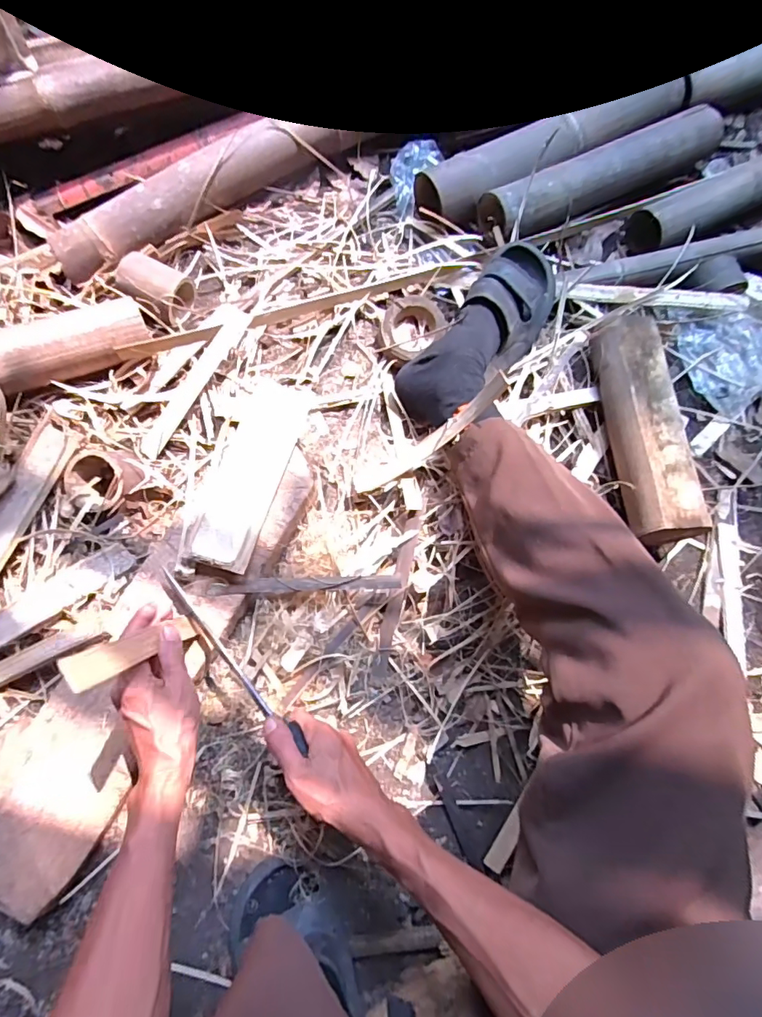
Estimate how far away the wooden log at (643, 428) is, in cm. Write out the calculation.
Edge pixels: (610, 315), (674, 542)
Physical size ≈ 29.1 cm
Apparent size = √((674 − 610)² + (542 − 315)²) = 236 px
Focal length ≈ 500 px
Depth = focal length × physical size / apparent size = 500 × 29.1 / 236 = 61.7 cm
